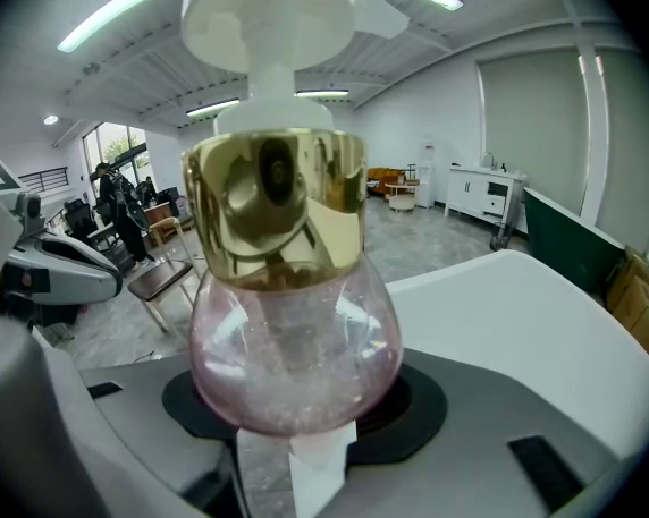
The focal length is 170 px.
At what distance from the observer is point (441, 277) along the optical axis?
33.0 centimetres

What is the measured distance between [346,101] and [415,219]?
4.405 meters

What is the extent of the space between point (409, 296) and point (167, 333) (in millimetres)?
1416

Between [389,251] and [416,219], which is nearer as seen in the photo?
[389,251]

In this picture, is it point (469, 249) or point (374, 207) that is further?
point (374, 207)

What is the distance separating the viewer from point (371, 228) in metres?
2.186

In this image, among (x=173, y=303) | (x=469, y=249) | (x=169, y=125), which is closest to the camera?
(x=173, y=303)

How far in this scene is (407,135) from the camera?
118.12 inches

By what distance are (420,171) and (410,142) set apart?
39.02 inches

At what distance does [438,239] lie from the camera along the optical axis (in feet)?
5.755

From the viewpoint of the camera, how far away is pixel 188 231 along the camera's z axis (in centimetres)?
308.3

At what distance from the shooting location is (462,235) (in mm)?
1789

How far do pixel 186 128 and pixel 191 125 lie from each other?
167mm

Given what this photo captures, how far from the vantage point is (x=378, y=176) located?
13.231 ft

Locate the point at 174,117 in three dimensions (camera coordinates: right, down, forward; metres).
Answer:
(-3.585, -3.465, 2.478)

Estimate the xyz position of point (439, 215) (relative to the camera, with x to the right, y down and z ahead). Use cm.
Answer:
(183.2, -66.5, 242.5)

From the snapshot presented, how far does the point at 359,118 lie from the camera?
4.263m

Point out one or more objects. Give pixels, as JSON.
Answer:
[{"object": "pink round bottle", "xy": [294, 354]}]
